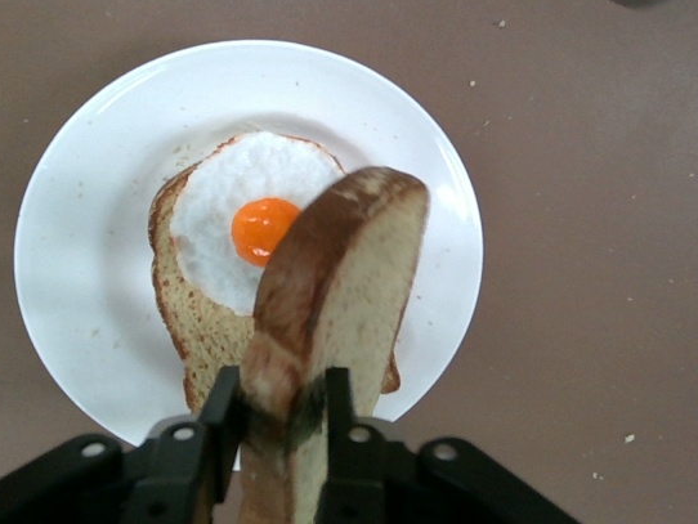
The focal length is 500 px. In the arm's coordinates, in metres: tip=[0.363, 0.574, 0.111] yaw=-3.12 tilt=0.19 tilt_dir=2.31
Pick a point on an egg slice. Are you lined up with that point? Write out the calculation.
Egg slice: pixel (241, 260)
Going straight down, the gripper lands at: (287, 398)
Error right in the image ≈ -0.015 m
Error up in the image ≈ 0.018 m
Image right, in the arm's axes = (cos(yaw), sin(yaw)) = (cos(-3.12), sin(-3.12)) = (-1.000, -0.022)
Image up, in the arm's axes = (-sin(yaw), cos(yaw)) = (0.022, -1.000)
Move = error right · image right + error up · image up = -0.015 · (-1.000, -0.022) + 0.018 · (0.022, -1.000) = (0.015, -0.018) m
Goal = tip + move = (0.363, 0.574) + (0.015, -0.018) = (0.378, 0.556) m
Distance to move = √(0.015² + (-0.018)²) = 0.023 m
Lined up (within 0.02 m)? 0.023 ≥ 0.02, so no
